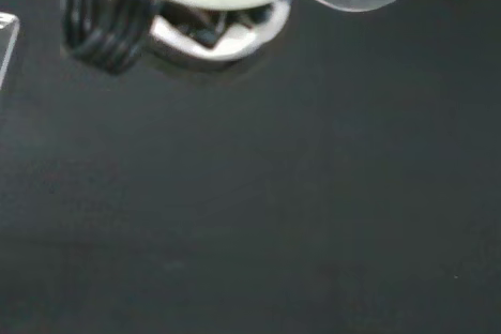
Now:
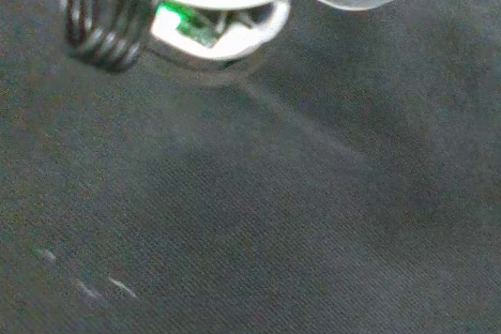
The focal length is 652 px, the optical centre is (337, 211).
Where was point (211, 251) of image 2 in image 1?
[205, 252]
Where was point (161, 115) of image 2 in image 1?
[183, 209]
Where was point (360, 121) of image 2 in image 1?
[256, 200]
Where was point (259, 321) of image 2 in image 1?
[224, 272]
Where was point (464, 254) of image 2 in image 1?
[299, 244]
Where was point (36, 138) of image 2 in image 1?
[145, 222]
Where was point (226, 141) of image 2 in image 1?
[207, 215]
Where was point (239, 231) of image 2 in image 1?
[214, 244]
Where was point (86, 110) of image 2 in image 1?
[159, 211]
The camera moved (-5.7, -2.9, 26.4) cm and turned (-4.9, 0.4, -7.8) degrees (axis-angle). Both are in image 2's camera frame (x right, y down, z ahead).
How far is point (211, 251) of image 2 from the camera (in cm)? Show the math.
Same point in image 1: (205, 252)
Lens distortion: small
Without the rotation = (205, 252) rotated by (4.9, -0.4, 7.8) degrees = (200, 178)
Disparity in y = 178 - 251 = -73 px
Pixels from centre = 178 - 211 = -33 px
Depth = (focal length * move down - pixels from centre * move ahead) / disparity = (652 * (-2.9) - (-33) * 26.4) / (-73) = (-1890.8 - (-871.2)) / (-73) = -1019.6 / (-73) = 14.0 cm
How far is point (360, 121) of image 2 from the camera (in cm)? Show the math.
Same point in image 1: (256, 200)
Lens distortion: small
Without the rotation = (256, 200) rotated by (4.9, -0.4, 7.8) degrees = (257, 133)
Disparity in x = 257 - 360 = -103 px
Pixels from centre = 257 - 337 = -80 px
Depth = (focal length * move right - pixels from centre * move ahead) / disparity = (652 * (-5.7) - (-80) * 26.4) / (-103) = (-3716.4 - (-2112)) / (-103) = -1604.4 / (-103) = 15.6 cm
